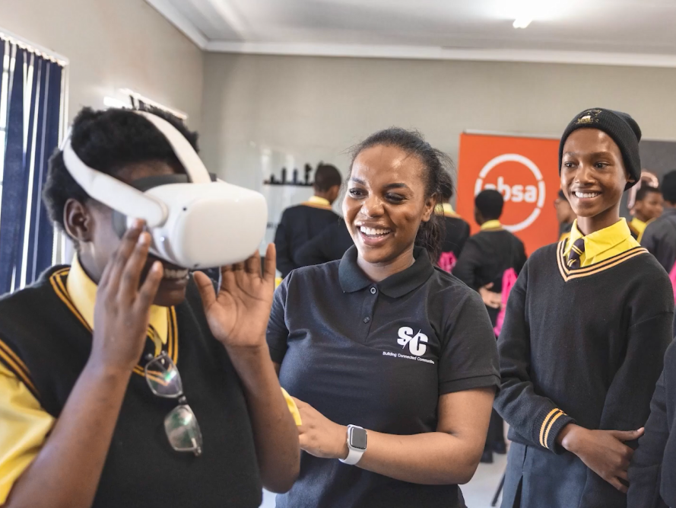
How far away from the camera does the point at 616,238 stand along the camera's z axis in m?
1.48

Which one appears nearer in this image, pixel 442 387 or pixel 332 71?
pixel 442 387

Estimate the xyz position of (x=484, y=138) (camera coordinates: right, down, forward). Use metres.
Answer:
(1.30, -1.02, 5.69)

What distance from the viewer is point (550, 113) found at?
19.7 feet

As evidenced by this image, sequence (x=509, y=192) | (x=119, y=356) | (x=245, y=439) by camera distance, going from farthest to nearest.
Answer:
(x=509, y=192) → (x=245, y=439) → (x=119, y=356)

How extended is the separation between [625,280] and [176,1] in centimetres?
444

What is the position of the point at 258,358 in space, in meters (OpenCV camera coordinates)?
(-0.10, 0.14, 0.86)

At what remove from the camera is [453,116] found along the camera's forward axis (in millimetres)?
6071

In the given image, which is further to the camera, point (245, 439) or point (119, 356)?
point (245, 439)

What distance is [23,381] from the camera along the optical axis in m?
0.72

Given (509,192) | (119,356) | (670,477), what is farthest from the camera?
(509,192)

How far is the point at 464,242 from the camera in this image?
391 centimetres

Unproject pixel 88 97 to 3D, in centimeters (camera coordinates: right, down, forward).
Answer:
(-149, -93, 397)

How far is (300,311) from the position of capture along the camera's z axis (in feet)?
4.33

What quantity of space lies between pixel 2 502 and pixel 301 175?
561cm

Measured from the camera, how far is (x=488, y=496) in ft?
11.0

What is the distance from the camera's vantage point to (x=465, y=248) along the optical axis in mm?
3757

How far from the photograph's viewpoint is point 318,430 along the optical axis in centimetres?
108

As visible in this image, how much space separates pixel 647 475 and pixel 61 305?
1.09 metres

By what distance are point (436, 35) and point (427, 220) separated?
177 inches

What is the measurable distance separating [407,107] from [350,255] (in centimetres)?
498

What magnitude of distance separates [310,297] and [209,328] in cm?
43

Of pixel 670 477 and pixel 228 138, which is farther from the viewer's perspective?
pixel 228 138
